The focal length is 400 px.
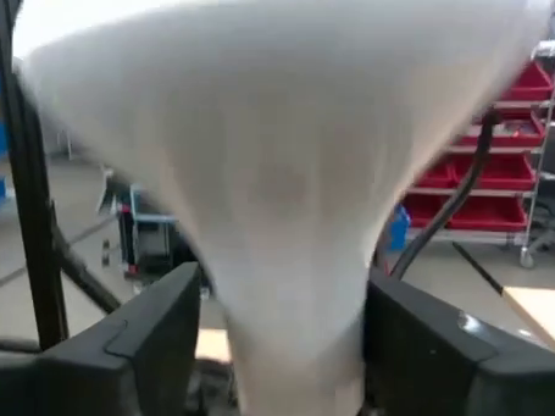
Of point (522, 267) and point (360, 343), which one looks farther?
point (522, 267)

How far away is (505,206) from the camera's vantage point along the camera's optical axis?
3.103 metres

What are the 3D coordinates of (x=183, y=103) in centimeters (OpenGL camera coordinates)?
(-1.5, 1.7, -6.1)

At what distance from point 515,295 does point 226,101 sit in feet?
3.207

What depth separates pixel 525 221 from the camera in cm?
303.3

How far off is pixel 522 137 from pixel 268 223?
337.6cm

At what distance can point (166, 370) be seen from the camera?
71mm

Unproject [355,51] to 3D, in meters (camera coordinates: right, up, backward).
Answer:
(0.011, 0.023, -0.059)

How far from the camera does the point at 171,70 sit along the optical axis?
0.059m

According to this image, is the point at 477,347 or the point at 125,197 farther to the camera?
the point at 125,197

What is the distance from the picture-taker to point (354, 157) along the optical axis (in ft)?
0.224

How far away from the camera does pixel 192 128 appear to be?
0.064 meters

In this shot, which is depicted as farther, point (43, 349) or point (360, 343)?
point (43, 349)

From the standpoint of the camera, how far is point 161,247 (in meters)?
2.456

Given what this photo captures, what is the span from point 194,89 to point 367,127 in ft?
0.093

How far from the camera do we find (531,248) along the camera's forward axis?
10.092 ft

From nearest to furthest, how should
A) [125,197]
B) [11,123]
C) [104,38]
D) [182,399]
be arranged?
1. [104,38]
2. [182,399]
3. [11,123]
4. [125,197]

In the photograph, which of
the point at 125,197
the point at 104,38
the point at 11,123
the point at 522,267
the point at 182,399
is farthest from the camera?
the point at 522,267

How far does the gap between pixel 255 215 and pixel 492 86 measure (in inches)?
1.76

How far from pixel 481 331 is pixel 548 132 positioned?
3.543 m

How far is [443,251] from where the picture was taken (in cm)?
324.6

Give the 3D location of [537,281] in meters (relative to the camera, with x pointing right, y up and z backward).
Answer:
(1.728, -0.491, -2.787)

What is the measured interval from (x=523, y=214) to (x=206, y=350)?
306.9cm
